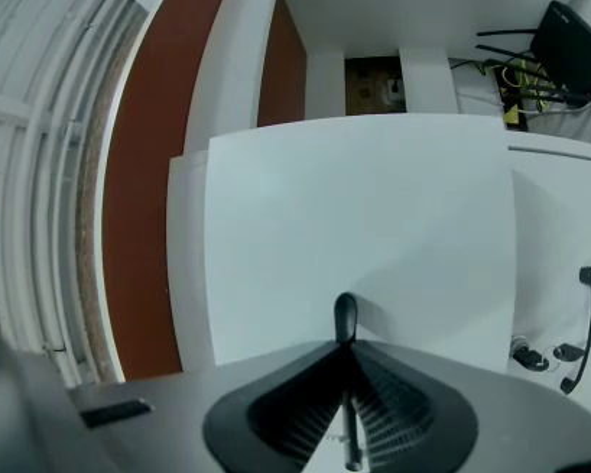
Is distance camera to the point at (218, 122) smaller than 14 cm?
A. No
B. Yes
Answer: A. No
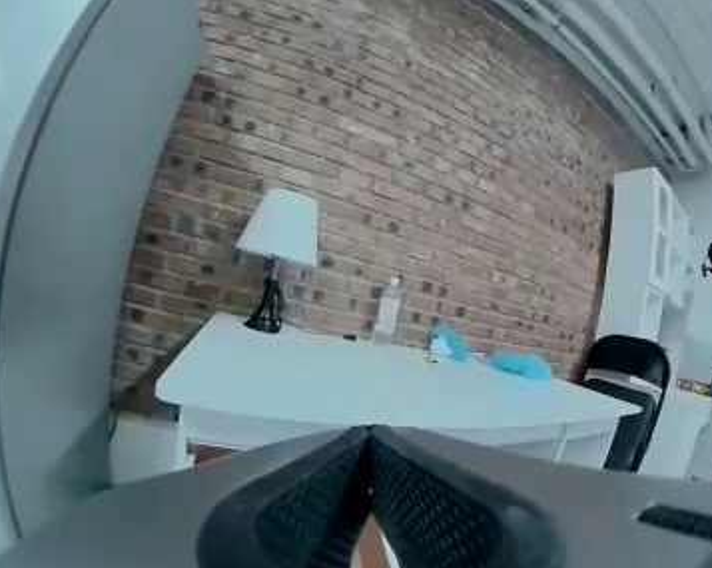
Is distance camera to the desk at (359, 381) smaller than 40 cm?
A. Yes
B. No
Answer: B. No
